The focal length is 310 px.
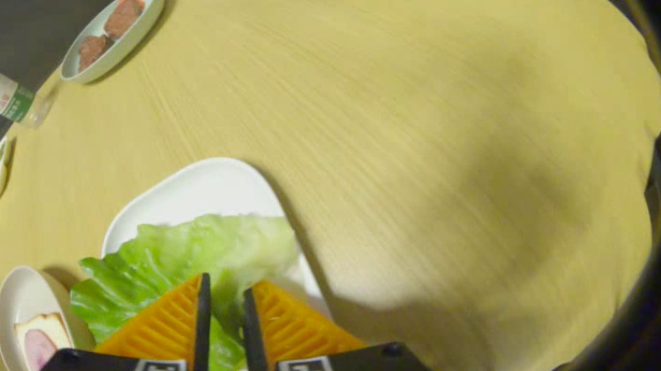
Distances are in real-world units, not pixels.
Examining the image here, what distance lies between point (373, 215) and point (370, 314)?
0.05 m

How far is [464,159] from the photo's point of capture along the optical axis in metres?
0.15

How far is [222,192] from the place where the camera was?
0.565 ft

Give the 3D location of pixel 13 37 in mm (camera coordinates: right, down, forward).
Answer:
(-680, -390, 325)

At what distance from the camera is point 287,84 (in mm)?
198

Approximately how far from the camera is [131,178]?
0.676ft

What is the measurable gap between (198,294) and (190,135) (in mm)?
141

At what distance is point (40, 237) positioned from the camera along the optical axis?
0.22 metres

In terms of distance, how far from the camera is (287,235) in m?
0.14

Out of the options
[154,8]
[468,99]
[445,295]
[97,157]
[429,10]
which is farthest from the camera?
[154,8]

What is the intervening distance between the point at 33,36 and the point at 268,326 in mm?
813

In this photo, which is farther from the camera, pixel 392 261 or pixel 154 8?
pixel 154 8

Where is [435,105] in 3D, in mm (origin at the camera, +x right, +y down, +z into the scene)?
(63, -49, 164)

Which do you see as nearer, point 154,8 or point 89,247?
point 89,247

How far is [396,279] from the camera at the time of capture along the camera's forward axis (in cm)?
13.5

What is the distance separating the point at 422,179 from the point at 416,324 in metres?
0.08

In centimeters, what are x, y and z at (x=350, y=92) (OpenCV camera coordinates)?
(1.5, -6.4, 18.2)

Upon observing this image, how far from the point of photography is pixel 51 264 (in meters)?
0.20

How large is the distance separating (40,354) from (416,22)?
0.45 meters

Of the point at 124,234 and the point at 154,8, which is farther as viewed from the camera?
the point at 154,8

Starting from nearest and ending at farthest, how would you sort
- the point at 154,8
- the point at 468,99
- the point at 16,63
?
the point at 468,99 < the point at 154,8 < the point at 16,63

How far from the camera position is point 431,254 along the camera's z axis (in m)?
0.14

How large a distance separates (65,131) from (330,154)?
0.35 meters
